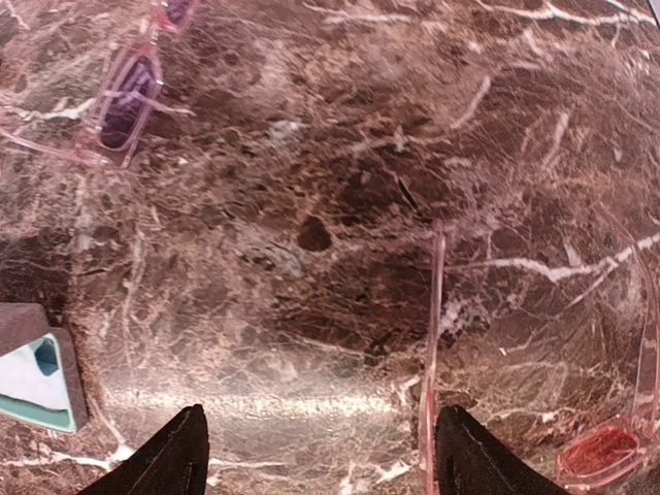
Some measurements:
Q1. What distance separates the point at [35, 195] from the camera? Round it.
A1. 18 cm.

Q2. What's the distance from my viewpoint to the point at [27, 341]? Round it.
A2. 13 cm.

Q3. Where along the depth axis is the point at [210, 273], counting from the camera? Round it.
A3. 17 cm.

